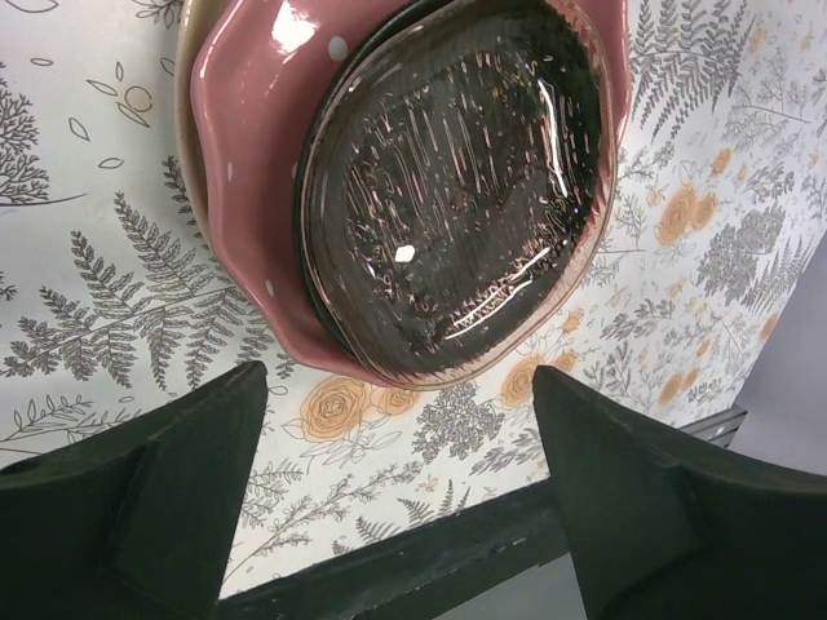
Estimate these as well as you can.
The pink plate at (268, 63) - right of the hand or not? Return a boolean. false
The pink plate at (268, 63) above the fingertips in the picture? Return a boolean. True.
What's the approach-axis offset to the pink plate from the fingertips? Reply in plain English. 70 millimeters.
